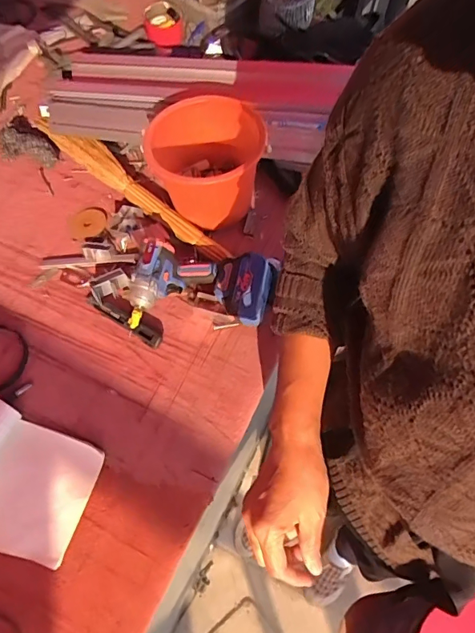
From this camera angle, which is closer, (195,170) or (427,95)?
(427,95)

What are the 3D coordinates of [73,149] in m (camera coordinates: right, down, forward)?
(-0.370, -0.376, 1.034)

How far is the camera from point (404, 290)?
0.278 metres

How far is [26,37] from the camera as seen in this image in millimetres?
1339

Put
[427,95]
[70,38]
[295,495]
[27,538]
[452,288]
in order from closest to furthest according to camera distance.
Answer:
[427,95], [452,288], [295,495], [27,538], [70,38]

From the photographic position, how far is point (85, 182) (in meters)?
1.035

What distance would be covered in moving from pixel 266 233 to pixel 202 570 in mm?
947

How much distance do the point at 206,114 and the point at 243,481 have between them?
1.007 m

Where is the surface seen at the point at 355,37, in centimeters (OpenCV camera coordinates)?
(36.9, -87.6, 147.8)

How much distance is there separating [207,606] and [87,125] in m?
1.263

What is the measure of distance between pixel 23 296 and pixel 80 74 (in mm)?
551

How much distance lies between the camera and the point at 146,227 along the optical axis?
93.8cm

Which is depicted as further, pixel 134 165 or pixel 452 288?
pixel 134 165

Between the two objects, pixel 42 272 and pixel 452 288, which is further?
pixel 42 272

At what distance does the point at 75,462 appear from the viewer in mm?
738

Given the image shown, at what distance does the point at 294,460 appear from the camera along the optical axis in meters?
0.427

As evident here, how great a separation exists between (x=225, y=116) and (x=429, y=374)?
33.05 inches

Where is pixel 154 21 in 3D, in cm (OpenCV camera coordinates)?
(-23.6, -84.0, 132.5)

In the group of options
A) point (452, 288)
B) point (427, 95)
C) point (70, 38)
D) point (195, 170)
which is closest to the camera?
point (427, 95)

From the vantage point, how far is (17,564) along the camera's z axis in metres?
0.678

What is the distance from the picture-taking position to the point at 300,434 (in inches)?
17.08

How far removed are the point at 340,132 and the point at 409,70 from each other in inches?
2.87

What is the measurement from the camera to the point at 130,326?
844 mm
